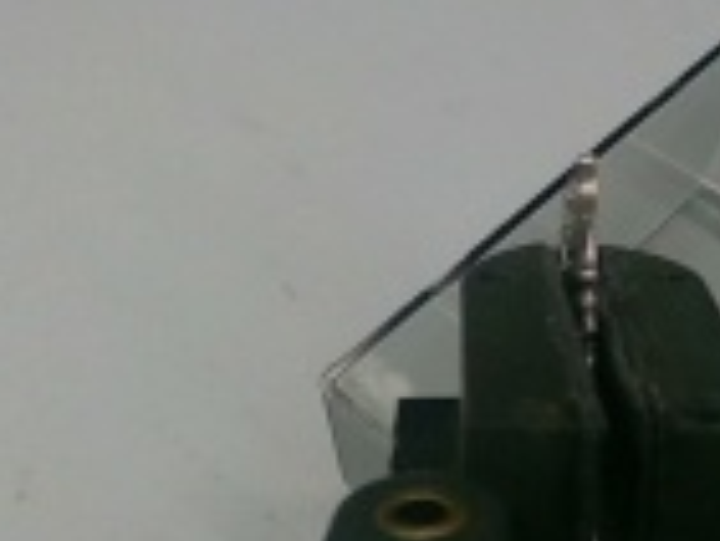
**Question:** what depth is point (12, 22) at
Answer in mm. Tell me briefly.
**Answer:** Measured from the camera, point (12, 22) is 309 millimetres away.

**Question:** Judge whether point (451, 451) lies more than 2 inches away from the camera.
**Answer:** yes

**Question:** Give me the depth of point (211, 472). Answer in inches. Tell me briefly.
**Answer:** Relative to the camera, point (211, 472) sits at a depth of 8.6 inches.

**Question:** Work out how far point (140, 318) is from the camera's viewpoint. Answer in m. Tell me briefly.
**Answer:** The range from the camera to point (140, 318) is 0.243 metres.

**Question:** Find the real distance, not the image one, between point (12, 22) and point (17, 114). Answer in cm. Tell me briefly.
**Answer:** Point (12, 22) and point (17, 114) sit about 3.7 centimetres from each other.

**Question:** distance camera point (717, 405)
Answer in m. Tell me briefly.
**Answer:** The camera sees point (717, 405) at a depth of 0.077 metres.

